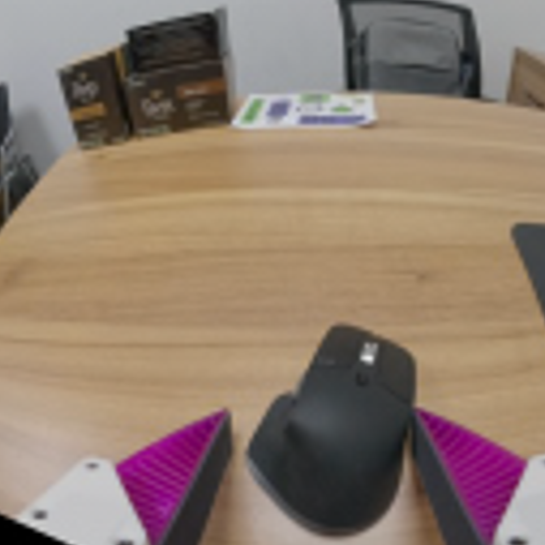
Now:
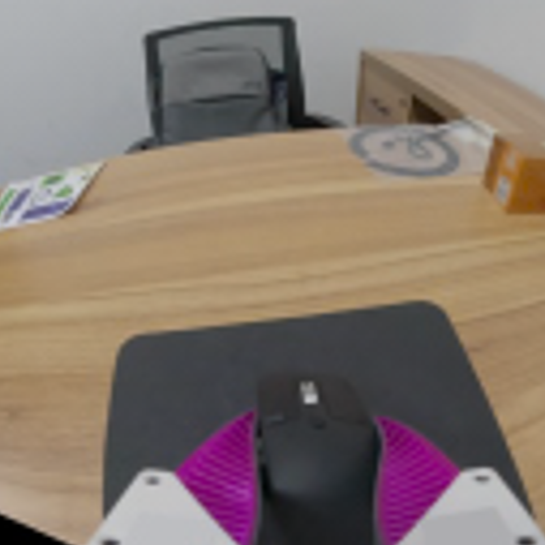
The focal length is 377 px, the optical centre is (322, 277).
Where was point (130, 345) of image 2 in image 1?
[518, 229]
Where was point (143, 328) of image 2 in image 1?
[521, 219]
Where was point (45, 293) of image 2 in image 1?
[397, 183]
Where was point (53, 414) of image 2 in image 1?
[475, 274]
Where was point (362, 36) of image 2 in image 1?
[506, 32]
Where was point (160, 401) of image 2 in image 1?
out of view
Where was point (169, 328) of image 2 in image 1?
[538, 223]
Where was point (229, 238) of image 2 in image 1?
[538, 173]
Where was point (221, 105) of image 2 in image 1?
[420, 72]
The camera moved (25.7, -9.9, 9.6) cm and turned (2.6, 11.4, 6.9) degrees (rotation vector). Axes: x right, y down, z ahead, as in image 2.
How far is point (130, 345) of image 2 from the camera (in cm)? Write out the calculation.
Same point in image 1: (518, 229)
Lens distortion: too large to triangulate
Depth by eye ≈ 25.3 cm
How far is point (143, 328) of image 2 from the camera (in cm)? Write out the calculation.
Same point in image 1: (521, 219)
Lens distortion: too large to triangulate
Depth by eye ≈ 26.9 cm
